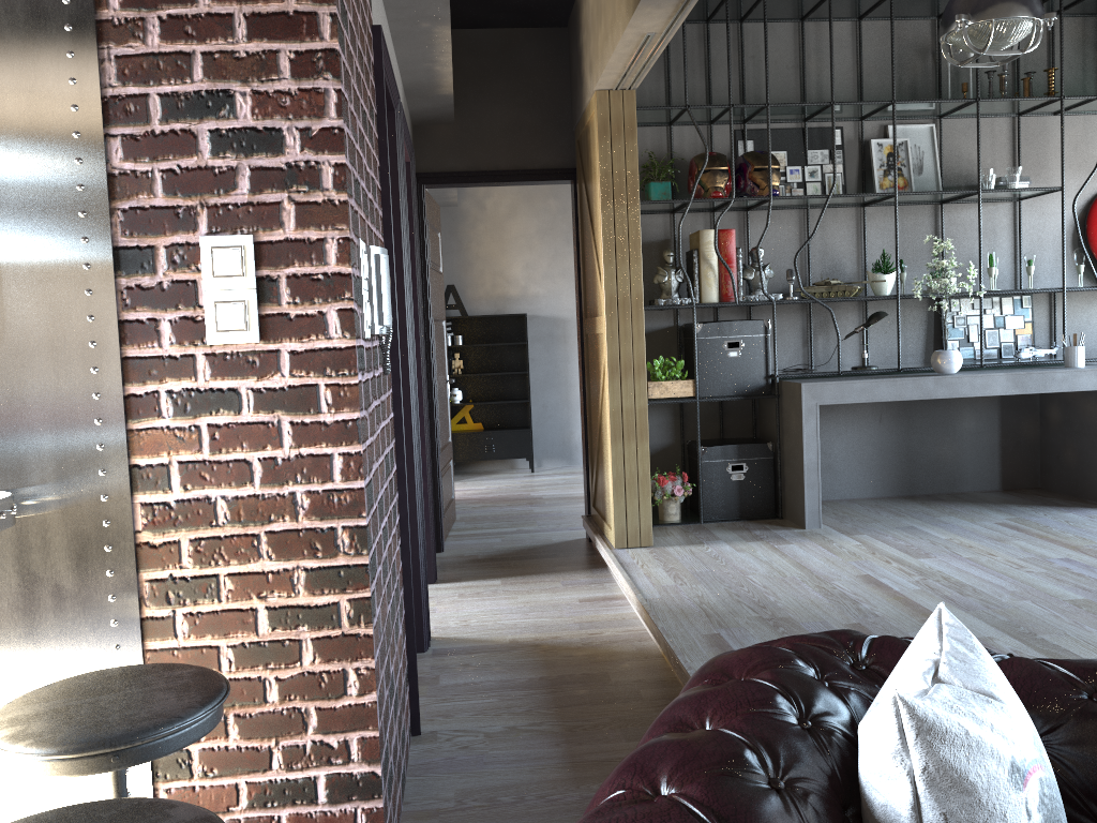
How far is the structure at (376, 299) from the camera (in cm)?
282.8
